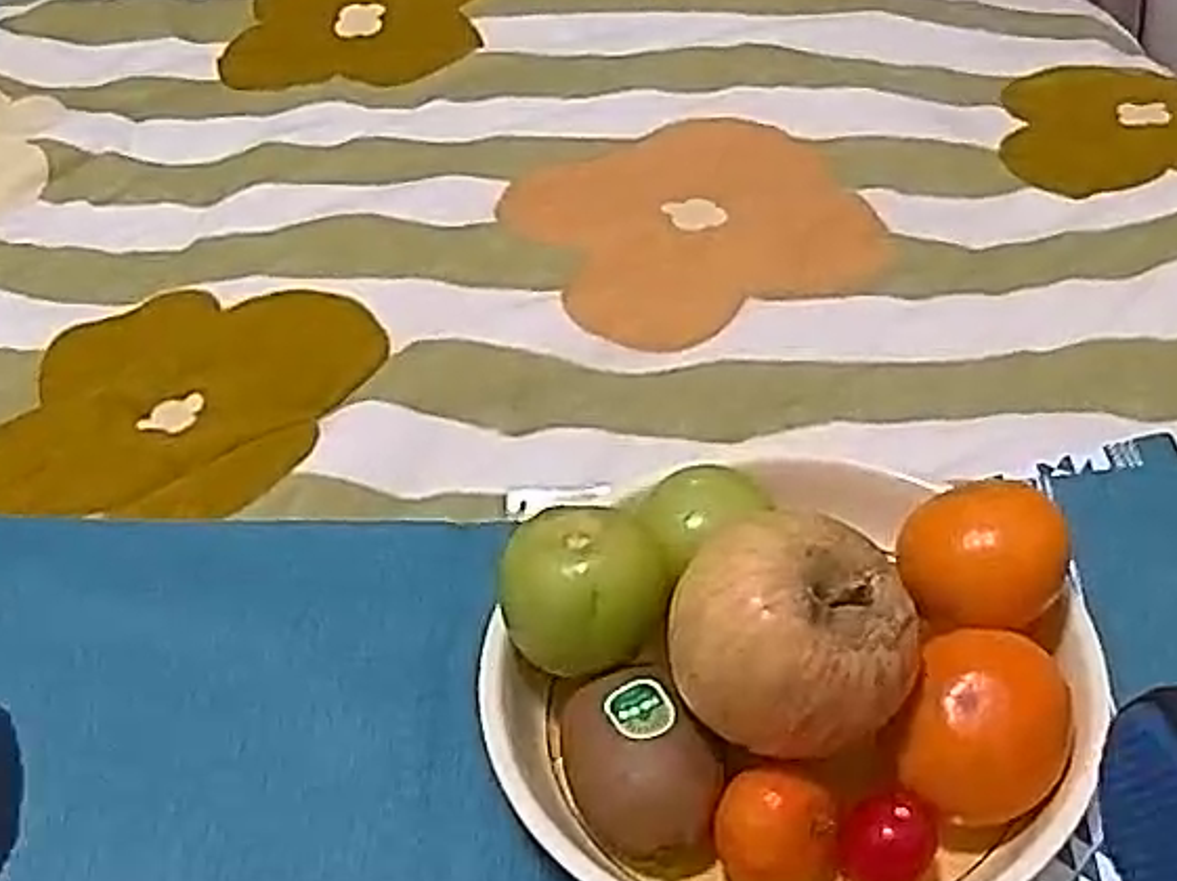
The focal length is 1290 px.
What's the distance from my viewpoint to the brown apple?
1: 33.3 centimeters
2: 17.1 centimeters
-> 1: 33.3 centimeters
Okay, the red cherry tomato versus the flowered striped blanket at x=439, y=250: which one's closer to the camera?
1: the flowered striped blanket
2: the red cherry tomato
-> 2: the red cherry tomato
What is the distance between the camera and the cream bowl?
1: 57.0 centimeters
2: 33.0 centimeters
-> 2: 33.0 centimeters
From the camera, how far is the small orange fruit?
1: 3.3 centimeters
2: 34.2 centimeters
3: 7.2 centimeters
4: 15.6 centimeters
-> 2: 34.2 centimeters
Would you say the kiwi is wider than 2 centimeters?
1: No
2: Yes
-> 2: Yes
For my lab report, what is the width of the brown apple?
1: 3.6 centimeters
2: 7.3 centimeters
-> 2: 7.3 centimeters
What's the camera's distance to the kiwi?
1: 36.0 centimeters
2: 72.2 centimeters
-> 1: 36.0 centimeters
